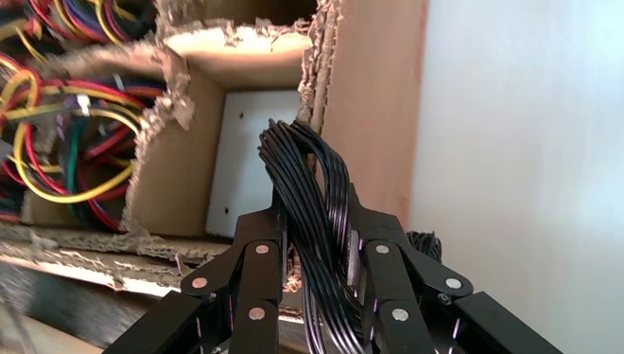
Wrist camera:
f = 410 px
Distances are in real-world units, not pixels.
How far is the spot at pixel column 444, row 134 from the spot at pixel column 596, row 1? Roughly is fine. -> 19 cm.
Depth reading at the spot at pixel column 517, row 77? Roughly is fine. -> 41 cm.
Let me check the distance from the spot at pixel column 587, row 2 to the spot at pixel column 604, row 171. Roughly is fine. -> 16 cm.
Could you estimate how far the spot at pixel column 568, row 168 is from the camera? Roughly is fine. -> 39 cm.
